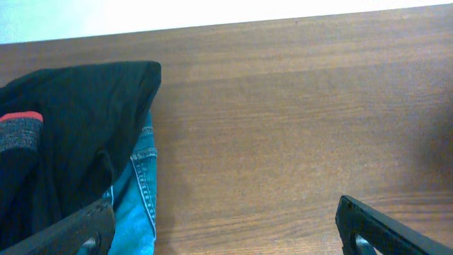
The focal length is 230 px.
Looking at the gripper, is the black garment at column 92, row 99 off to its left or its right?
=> The black garment at column 92, row 99 lies to the gripper's left.
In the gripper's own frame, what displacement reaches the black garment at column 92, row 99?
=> Shift 180 mm to the left, 28 mm down and 219 mm forward.
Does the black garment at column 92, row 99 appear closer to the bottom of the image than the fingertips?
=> No.
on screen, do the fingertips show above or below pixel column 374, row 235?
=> The fingertips appear above pixel column 374, row 235 in the image.
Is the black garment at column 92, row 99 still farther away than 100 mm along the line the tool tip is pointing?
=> yes
